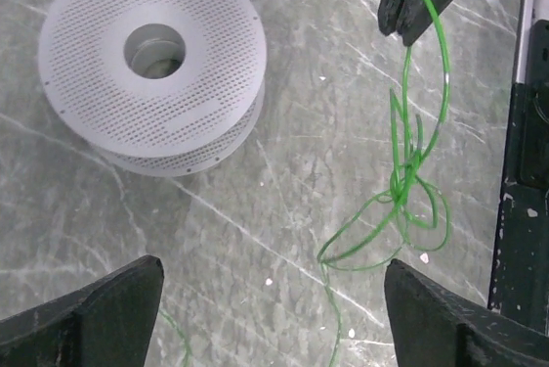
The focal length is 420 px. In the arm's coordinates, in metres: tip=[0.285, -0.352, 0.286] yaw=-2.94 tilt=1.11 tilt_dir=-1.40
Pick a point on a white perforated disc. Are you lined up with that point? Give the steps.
White perforated disc: pixel (118, 19)
Where the gripper would land, going straight down: (263, 294)
Offset right in the image ≈ -0.137 m
Offset up in the image ≈ 0.237 m
Image right, in the arm's axes = (cos(yaw), sin(yaw)) = (cos(-2.94), sin(-2.94)) = (-0.980, -0.200)
Image up, in the arm's axes = (-sin(yaw), cos(yaw)) = (0.200, -0.980)
Move = offset right × image right + offset up × image up = -0.137 × (-0.980, -0.200) + 0.237 × (0.200, -0.980) = (0.182, -0.205) m
Target = tip + move = (0.285, -0.352) + (0.182, -0.205) = (0.467, -0.557) m
Distance to move = √(0.182² + (-0.205)²) = 0.274 m
Lined up (within 0.02 m)? 0.274 ≥ 0.02, so no
